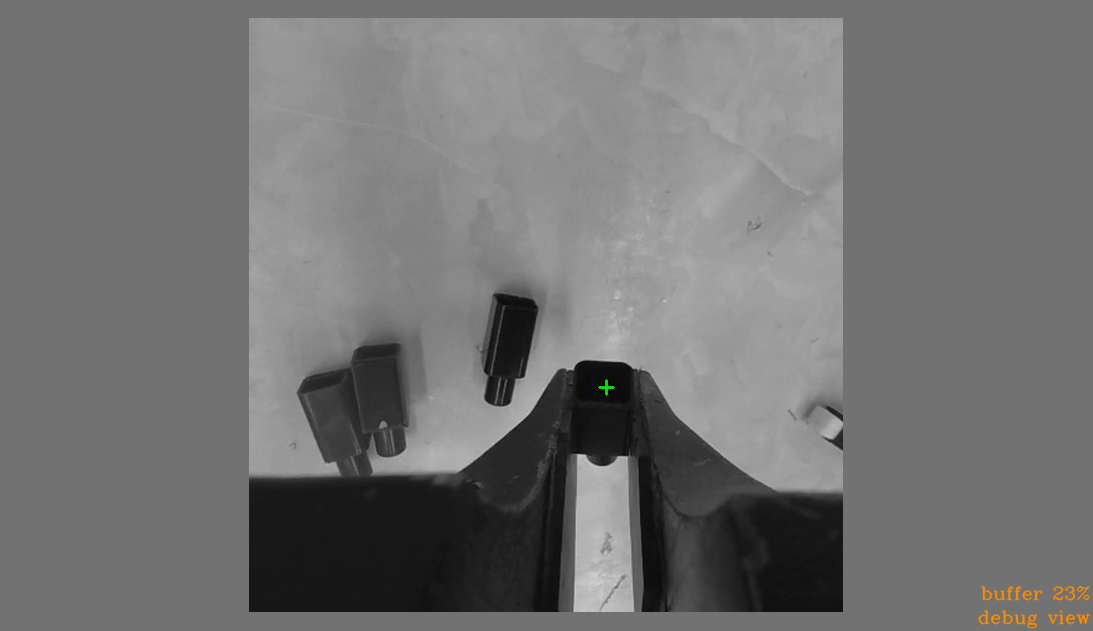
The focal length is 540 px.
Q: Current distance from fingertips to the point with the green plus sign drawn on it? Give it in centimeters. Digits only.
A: 1.3
